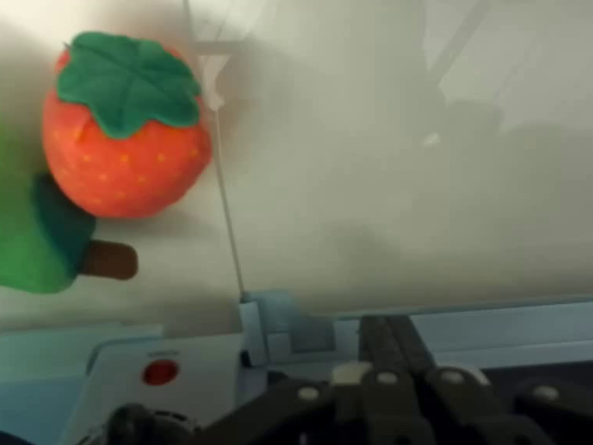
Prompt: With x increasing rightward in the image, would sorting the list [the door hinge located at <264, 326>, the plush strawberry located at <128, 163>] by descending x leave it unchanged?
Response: Yes

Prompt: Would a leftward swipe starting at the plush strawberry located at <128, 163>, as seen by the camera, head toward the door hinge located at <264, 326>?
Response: No

